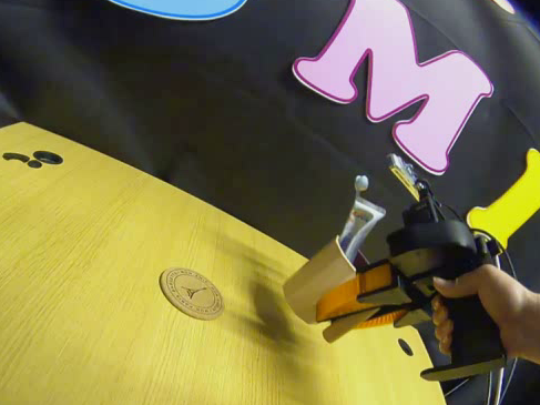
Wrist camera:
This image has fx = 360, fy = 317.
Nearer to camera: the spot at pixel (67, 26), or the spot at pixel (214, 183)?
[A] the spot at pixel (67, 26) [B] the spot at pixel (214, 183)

A

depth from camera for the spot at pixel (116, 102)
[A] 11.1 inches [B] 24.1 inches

B

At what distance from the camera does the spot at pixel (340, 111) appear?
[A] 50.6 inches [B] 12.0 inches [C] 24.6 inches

C

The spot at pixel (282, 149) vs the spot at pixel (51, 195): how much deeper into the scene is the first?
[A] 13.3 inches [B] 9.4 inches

B

